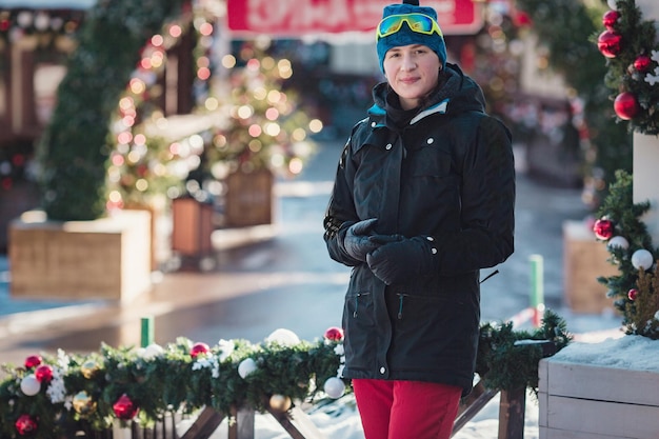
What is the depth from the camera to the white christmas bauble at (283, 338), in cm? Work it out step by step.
Edges: (268, 335), (300, 342)
True size parallel to the image plane ≈ 13.9 cm
Apparent size = √((300 − 268)² + (342 − 335)²) = 33 px
Focal length ≈ 2010 px
Depth = focal length × true size ÷ apparent size = 2010 × 13.9 ÷ 33 = 846.6 cm
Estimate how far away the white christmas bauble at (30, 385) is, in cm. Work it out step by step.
Edges: (30, 373), (30, 396)
True size parallel to the image plane ≈ 9.6 cm
Apparent size = 396 − 373 = 23 px
Depth = focal length × true size ÷ apparent size = 2010 × 9.6 ÷ 23 = 839.0 cm
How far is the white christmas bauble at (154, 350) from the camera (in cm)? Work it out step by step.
Edges: (143, 357), (162, 347)
True size parallel to the image plane ≈ 9.4 cm
Apparent size = √((162 − 143)² + (357 − 347)²) = 21 px
Depth = focal length × true size ÷ apparent size = 2010 × 9.4 ÷ 21 = 899.7 cm
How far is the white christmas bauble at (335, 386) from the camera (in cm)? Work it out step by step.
Edges: (334, 376), (334, 399)
True size parallel to the image plane ≈ 8.9 cm
Apparent size = 399 − 376 = 23 px
Depth = focal length × true size ÷ apparent size = 2010 × 8.9 ÷ 23 = 777.8 cm
